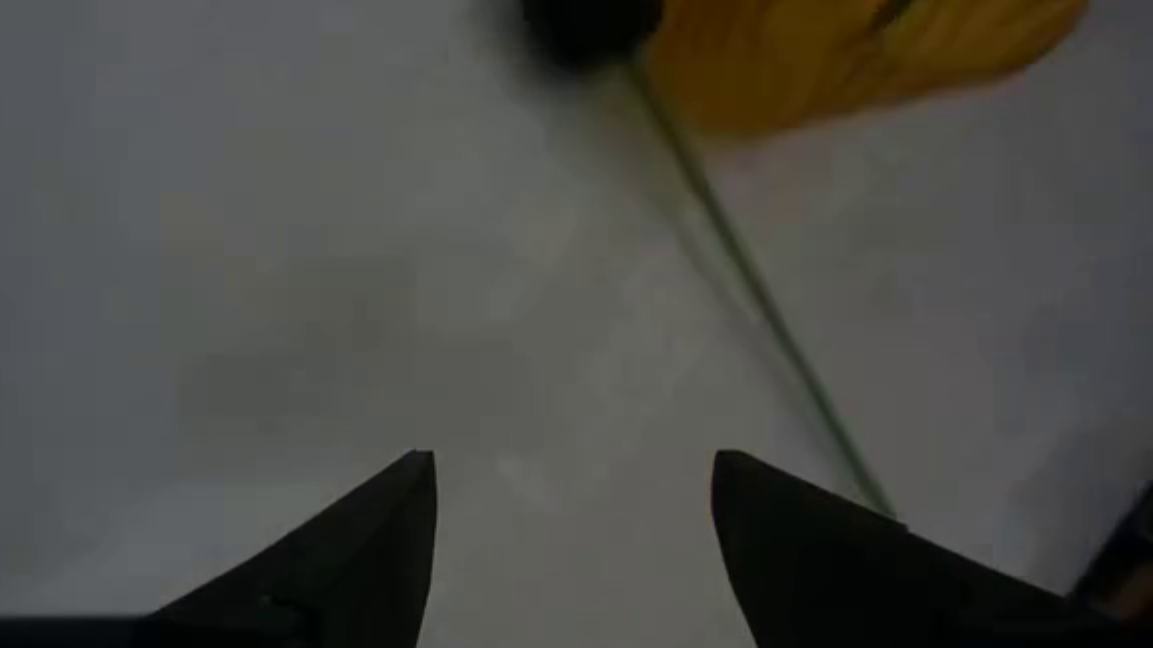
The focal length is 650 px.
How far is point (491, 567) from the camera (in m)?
0.192
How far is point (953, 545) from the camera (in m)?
0.238
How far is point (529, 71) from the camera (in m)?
0.182
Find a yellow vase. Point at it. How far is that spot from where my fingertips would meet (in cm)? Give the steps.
Where the fingertips would meet: at (577, 480), depth ≈ 11.0 cm
Yellow vase: at (763, 63), depth ≈ 14.3 cm
Ahead = object depth − fingertip depth = 14.3 − 11.0 = 3.3 cm
Right of the fingertips ≈ 4.5 cm
Down from the fingertips ≈ -8.7 cm
Distance = √(ahead² + right² + down²) = √(3.3² + 4.5² + (-8.7)²) = 10.3 cm
